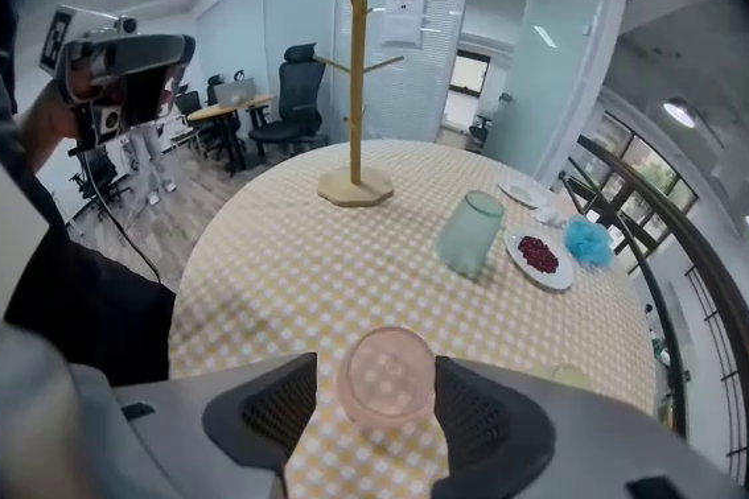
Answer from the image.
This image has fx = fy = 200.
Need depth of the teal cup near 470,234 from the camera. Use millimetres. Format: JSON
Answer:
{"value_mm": 237}
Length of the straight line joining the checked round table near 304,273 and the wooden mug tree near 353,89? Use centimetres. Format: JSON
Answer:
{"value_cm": 29.4}
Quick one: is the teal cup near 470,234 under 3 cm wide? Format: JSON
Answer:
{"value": false}
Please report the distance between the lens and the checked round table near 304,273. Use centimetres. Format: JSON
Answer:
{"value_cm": 25.0}
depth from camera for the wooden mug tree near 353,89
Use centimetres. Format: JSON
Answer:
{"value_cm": 25.6}
